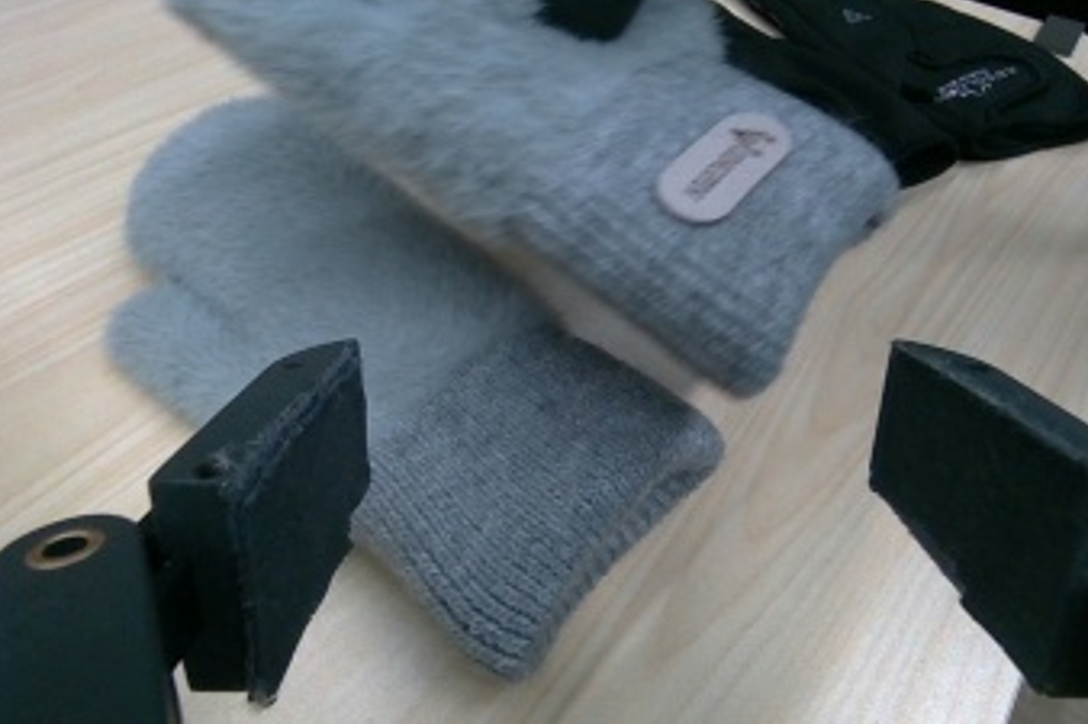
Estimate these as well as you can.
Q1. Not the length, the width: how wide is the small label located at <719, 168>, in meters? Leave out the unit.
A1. 0.015

